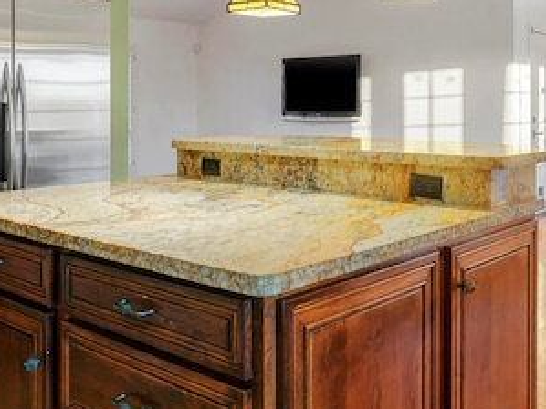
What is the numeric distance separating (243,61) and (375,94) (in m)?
2.06

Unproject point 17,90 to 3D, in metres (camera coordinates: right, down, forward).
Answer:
(-1.19, -0.54, 3.30)

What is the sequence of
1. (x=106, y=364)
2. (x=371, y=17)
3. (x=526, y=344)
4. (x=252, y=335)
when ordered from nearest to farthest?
(x=252, y=335) → (x=106, y=364) → (x=526, y=344) → (x=371, y=17)

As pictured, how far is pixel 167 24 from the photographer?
29.6 ft

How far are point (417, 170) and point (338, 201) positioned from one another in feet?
0.84

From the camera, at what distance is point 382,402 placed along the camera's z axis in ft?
5.22

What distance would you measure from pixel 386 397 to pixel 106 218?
0.88 metres

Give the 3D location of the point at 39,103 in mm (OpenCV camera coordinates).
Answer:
(-1120, -493, 3403)

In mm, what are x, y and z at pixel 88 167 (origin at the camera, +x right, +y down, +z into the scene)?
(-941, -198, 3638)

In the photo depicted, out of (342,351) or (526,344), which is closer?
(342,351)

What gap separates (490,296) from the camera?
191 cm

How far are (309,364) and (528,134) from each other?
6.12 m

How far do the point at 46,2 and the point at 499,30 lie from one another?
15.1 feet

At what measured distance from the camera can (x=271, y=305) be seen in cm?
134

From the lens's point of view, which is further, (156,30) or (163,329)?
(156,30)

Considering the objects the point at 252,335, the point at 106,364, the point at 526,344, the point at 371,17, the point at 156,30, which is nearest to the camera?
the point at 252,335

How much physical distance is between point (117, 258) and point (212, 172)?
123cm

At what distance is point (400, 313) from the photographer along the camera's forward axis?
1.62 meters

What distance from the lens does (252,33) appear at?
867 cm

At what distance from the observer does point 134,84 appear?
871 centimetres

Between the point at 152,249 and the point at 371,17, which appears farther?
the point at 371,17

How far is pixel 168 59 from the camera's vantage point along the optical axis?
29.8ft

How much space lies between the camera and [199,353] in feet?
4.67
